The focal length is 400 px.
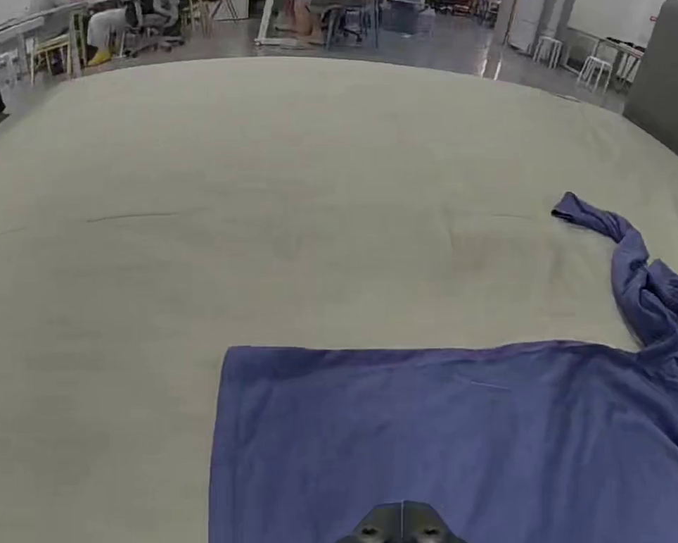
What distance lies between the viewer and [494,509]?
20.8 cm

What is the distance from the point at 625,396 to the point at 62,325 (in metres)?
0.51

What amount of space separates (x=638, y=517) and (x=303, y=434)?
0.25 meters

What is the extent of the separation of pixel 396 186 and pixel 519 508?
1.346ft

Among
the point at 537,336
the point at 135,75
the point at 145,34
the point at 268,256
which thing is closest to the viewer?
the point at 537,336

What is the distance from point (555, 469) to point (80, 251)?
501 millimetres

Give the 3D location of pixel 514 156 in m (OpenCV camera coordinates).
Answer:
(0.302, -0.212, 0.650)

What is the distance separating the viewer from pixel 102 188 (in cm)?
50.4

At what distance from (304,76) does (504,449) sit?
37.96 inches

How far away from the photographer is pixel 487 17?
668.9cm

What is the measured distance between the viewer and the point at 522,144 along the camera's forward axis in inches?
27.75

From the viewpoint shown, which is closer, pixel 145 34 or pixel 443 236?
pixel 443 236

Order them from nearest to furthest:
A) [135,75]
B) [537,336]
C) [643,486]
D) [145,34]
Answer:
[643,486] → [537,336] → [135,75] → [145,34]

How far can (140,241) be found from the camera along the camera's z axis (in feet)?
1.35

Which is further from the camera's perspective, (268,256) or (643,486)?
(268,256)

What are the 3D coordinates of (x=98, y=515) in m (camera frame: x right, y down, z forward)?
(-0.163, 0.147, 0.199)

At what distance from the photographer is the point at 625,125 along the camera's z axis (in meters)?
1.05

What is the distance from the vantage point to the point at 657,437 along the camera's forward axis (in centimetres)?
23.8

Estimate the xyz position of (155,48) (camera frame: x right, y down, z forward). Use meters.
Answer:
(-2.126, -2.558, 3.889)

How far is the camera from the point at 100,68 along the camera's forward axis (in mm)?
3488

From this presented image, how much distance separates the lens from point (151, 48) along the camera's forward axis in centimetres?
385.1

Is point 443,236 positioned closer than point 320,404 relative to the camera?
No

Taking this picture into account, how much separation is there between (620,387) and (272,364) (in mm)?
297
